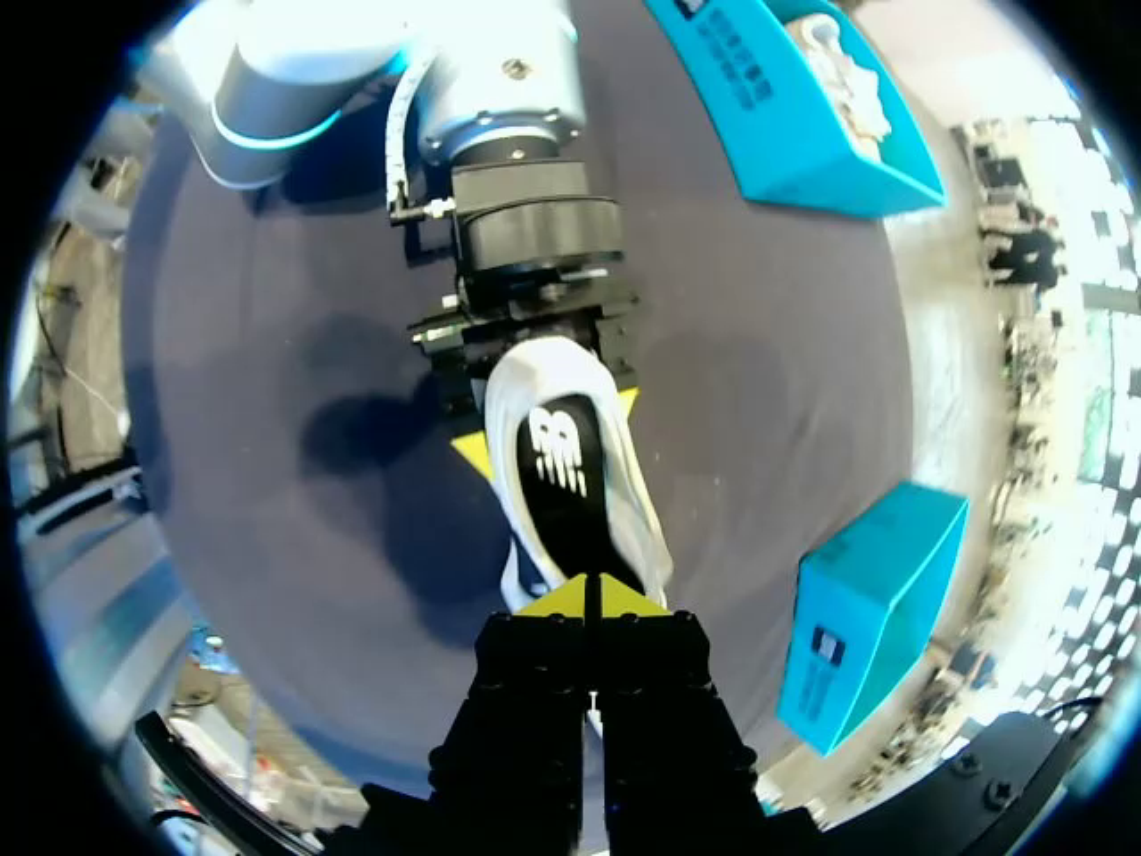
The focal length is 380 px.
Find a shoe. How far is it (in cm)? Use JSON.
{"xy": [567, 482], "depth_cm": 24.0}
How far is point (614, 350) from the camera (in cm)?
22.9
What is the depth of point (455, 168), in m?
0.133
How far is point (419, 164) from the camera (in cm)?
20.4
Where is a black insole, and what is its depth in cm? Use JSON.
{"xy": [560, 441], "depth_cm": 23.4}
